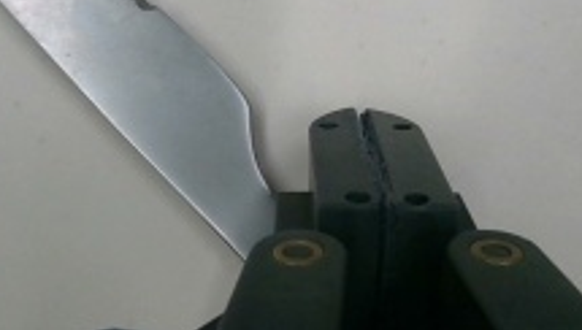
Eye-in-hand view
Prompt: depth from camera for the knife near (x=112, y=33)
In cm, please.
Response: 11.2 cm

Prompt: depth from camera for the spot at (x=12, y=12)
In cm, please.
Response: 11.2 cm

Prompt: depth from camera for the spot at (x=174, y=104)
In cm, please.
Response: 11.2 cm

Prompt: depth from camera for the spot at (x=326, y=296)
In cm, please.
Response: 6.5 cm

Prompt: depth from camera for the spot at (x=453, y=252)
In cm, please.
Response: 7.3 cm

